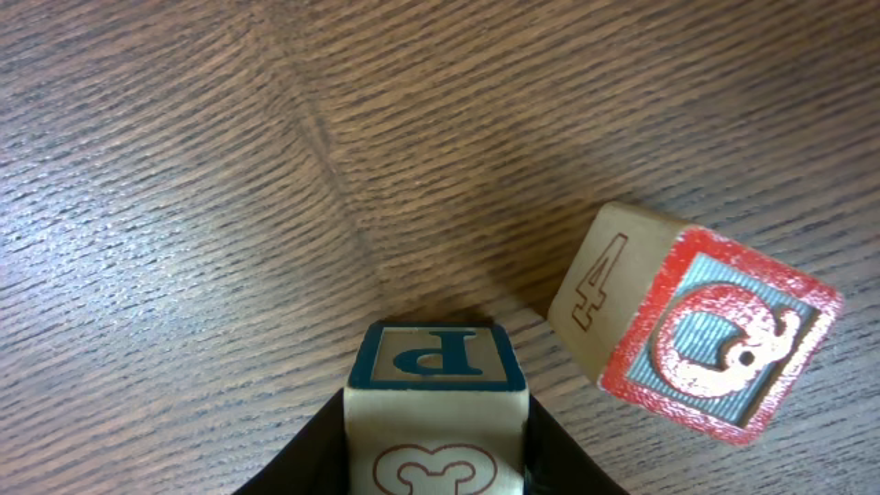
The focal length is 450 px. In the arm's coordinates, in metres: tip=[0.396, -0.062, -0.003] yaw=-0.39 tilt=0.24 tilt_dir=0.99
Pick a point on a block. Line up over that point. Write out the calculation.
Block: pixel (692, 322)
Where the gripper would land: (434, 410)
Error right in the picture ≈ 0.039 m
Error up in the picture ≈ 0.028 m
Picture right, in the arm's axes = (cos(yaw), sin(yaw)) = (cos(-0.39), sin(-0.39)) = (0.925, -0.380)
Picture up, in the arm's axes = (-sin(yaw), cos(yaw)) = (0.380, 0.925)
Move = error right × picture right + error up × picture up = 0.039 × (0.925, -0.380) + 0.028 × (0.380, 0.925) = (0.047, 0.011) m
Goal = tip + move = (0.396, -0.062) + (0.047, 0.011) = (0.443, -0.051) m
Distance to move = √(0.047² + 0.011²) = 0.048 m
Lined up to begin with (within 0.02 m)? 0.048 ≥ 0.02, so no
